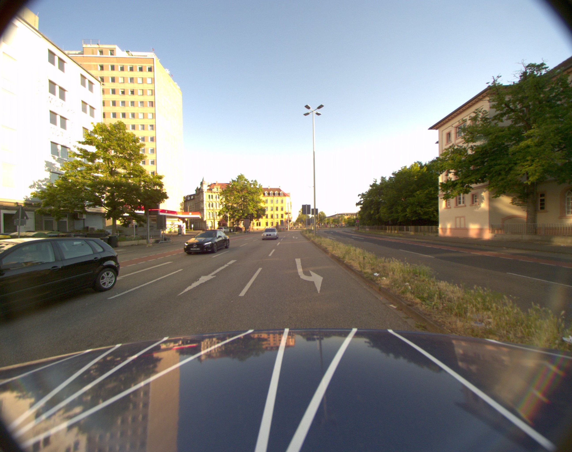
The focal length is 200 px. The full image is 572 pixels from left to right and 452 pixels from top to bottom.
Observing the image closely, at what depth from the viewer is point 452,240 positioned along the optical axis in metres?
19.0

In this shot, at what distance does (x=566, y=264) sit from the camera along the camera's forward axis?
833cm

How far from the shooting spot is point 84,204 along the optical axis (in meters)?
15.1

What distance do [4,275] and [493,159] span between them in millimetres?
24686

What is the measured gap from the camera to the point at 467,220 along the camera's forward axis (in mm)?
19541

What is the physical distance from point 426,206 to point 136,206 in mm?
33899

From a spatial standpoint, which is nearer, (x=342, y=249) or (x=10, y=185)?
(x=342, y=249)

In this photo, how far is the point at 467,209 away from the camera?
63.9 ft

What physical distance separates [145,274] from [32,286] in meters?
4.02

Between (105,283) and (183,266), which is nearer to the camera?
(105,283)

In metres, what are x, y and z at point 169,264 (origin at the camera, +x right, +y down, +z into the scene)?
(-5.57, 1.73, 9.53)

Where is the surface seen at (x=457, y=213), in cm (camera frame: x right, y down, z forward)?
(1751, -148, 2061)

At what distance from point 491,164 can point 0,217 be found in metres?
36.7

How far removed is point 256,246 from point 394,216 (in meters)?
24.3

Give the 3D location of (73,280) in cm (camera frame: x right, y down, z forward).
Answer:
(-476, 116, 447)

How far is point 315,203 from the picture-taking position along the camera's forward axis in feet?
73.3

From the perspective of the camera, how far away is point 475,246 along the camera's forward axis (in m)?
15.2

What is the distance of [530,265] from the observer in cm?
788

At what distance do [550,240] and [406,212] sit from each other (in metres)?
17.3

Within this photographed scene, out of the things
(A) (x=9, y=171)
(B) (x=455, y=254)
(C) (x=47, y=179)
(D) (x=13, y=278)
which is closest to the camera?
(D) (x=13, y=278)

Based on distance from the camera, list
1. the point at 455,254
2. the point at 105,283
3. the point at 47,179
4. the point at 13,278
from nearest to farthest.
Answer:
the point at 13,278, the point at 105,283, the point at 455,254, the point at 47,179

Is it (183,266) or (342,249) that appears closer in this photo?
(183,266)

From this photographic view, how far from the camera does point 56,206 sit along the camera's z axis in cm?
1727
